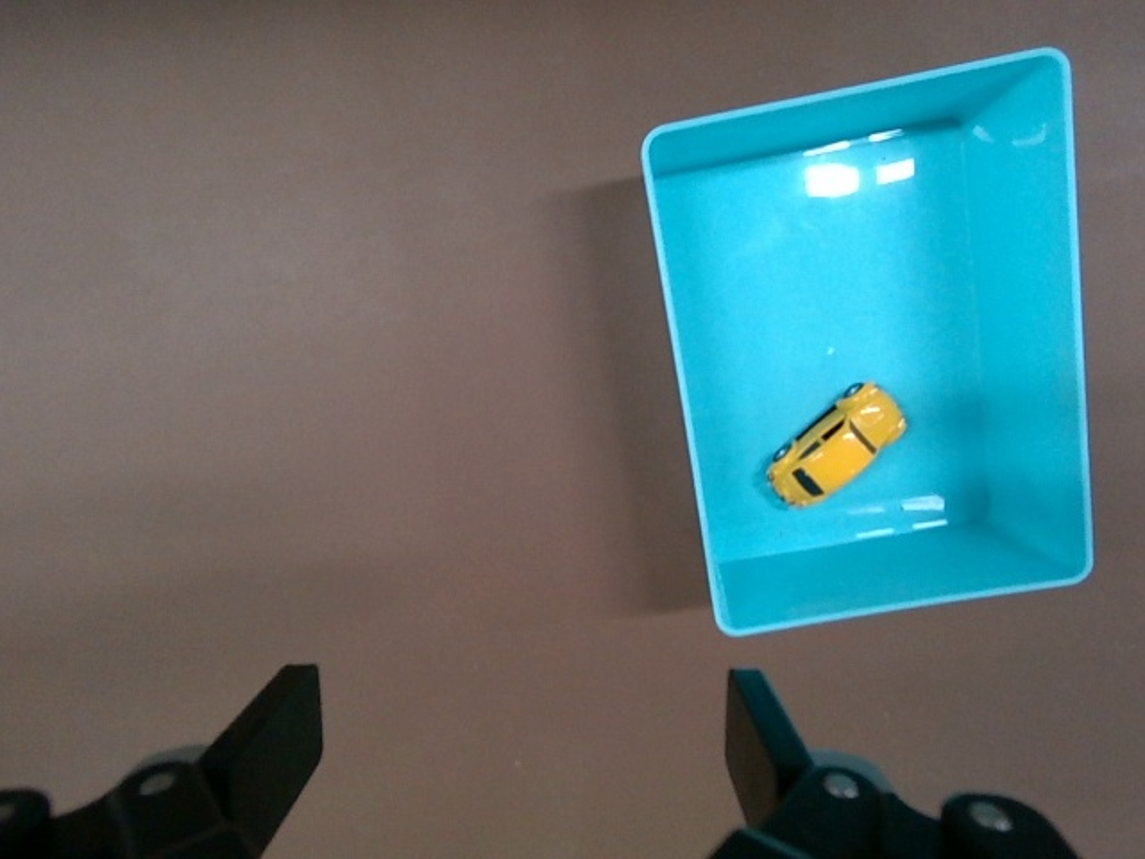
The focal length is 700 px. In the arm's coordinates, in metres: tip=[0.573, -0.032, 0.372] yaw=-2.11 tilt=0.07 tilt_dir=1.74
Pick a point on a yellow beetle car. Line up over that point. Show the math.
Yellow beetle car: at (838, 446)
Where the gripper would land: (585, 429)
Error right in the picture ≈ 0.183 m
Error up in the picture ≈ -0.008 m
Picture right, in the arm's axes = (cos(yaw), sin(yaw)) = (cos(-2.11), sin(-2.11)) = (-0.513, -0.858)
Picture up, in the arm's axes = (-sin(yaw), cos(yaw)) = (0.858, -0.513)
Move = error right × picture right + error up × picture up = 0.183 × (-0.513, -0.858) + (-0.008) × (0.858, -0.513) = (-0.101, -0.153) m
Target = tip + move = (0.573, -0.032) + (-0.101, -0.153) = (0.472, -0.185) m
Length of the move = √((-0.101)² + (-0.153)²) = 0.183 m
Already lined up (within 0.02 m)? 0.183 ≥ 0.02, so no
